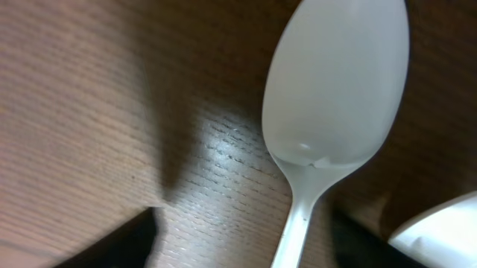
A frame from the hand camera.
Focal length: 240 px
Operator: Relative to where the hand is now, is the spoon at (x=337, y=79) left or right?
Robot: right
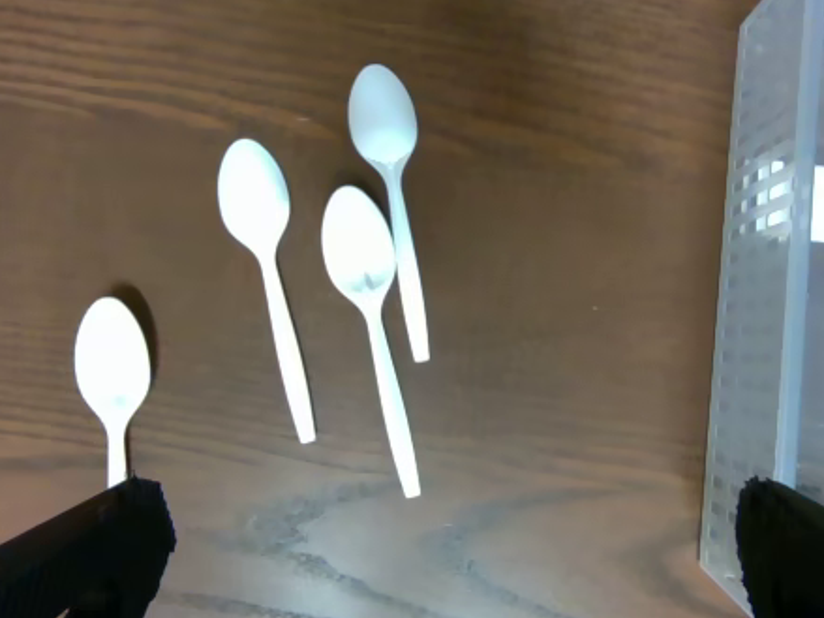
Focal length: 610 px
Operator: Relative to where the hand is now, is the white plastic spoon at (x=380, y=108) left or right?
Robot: left
